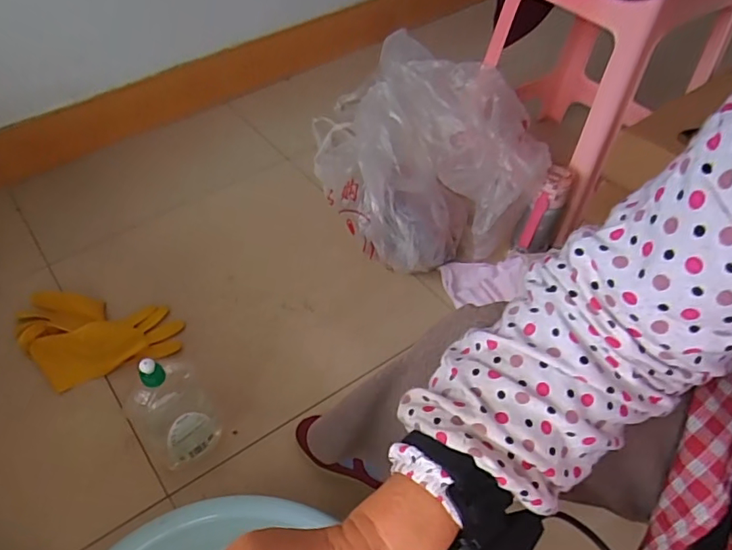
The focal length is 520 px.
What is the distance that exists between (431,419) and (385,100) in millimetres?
913

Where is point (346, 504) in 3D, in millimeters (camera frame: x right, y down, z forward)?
(-32, 369, 788)

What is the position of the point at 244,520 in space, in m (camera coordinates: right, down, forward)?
(-0.148, 0.299, 0.585)

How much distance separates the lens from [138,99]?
145.0 centimetres

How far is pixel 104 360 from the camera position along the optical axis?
2.947ft

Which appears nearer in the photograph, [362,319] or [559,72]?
[362,319]

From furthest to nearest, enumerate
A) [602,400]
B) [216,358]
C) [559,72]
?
[559,72] > [216,358] > [602,400]

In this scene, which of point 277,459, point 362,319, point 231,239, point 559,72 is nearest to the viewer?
point 277,459

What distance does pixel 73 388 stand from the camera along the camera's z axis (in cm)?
87.0

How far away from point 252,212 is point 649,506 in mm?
935

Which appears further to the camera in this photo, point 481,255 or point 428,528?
point 481,255

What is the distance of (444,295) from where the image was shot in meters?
1.051

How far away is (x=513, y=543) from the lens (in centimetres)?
30.1

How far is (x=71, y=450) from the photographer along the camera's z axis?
0.813m

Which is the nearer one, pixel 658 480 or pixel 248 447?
pixel 658 480

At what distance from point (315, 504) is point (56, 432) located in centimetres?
46.9

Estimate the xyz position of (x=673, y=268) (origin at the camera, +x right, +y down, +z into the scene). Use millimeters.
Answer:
(145, -1, 267)

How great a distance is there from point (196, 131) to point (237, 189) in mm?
366

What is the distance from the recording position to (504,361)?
0.316 m

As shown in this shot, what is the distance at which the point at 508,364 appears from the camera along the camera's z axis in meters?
0.313

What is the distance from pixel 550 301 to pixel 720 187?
9.8 cm

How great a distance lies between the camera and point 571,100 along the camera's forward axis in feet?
4.616

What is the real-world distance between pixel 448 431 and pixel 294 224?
2.849 feet
